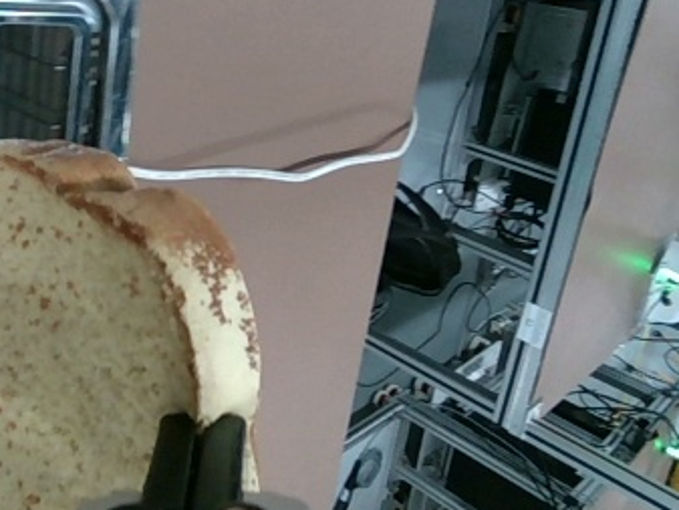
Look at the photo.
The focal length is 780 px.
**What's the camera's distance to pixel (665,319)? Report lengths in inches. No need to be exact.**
It's about 78 inches away.

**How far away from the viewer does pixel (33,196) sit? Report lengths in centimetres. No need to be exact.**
About 17 centimetres.

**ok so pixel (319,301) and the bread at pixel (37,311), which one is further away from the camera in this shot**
I think pixel (319,301).

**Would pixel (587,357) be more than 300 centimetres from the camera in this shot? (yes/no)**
no

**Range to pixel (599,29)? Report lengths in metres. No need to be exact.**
1.31 metres or so.

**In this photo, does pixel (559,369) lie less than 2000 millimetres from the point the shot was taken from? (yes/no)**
yes

